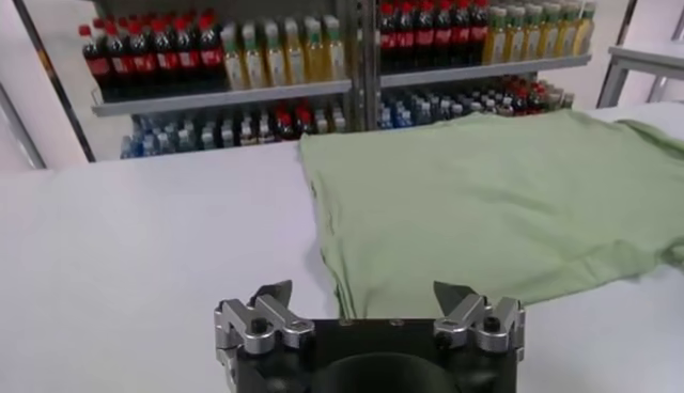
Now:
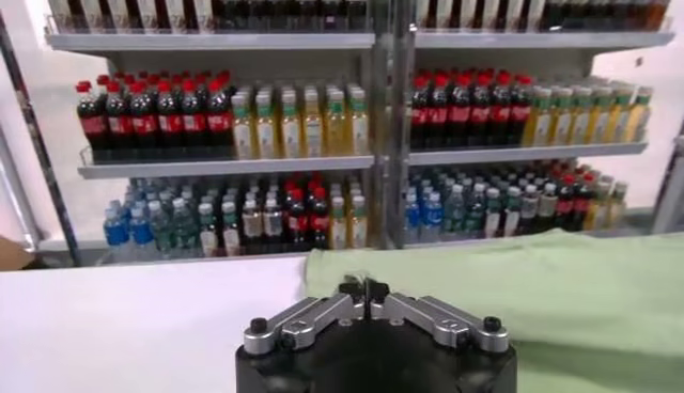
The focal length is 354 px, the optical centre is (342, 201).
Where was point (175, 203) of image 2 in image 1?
[181, 134]
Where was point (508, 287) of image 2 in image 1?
[433, 147]
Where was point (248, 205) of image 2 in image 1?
[244, 132]
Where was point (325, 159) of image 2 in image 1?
[308, 86]
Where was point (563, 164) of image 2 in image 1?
[521, 81]
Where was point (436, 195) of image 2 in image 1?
[407, 114]
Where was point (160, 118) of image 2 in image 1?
[159, 56]
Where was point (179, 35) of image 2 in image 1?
out of view
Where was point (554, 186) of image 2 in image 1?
[510, 99]
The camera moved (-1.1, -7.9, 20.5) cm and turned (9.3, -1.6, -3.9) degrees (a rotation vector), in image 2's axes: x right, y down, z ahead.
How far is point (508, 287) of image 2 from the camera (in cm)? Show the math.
Same point in image 1: (433, 147)
Lens distortion: small
Without the rotation = (433, 147) rotated by (-9.3, 1.6, 3.9) degrees = (444, 211)
Parallax in y = 211 - 287 = -76 px
Pixels from centre = 211 - 201 = 10 px
Depth = (focal length · move down - pixels from centre · move ahead) / parallax = (354 · (-7.9) - 10 · 20.5) / (-76) = (-2796.6 - 205) / (-76) = -3001.6 / (-76) = 39.5 cm
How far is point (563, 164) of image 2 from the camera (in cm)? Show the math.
Same point in image 1: (521, 81)
Lens distortion: small
Without the rotation = (521, 81) rotated by (-9.3, 1.6, 3.9) degrees = (532, 153)
Parallax in x = 532 - 563 = -31 px
Pixels from centre = 532 - 342 = 190 px
Depth = (focal length · move right - pixels from centre · move ahead) / parallax = (354 · (-1.1) - 190 · 20.5) / (-31) = (-389.4 - 3895) / (-31) = -4284.4 / (-31) = 138.2 cm
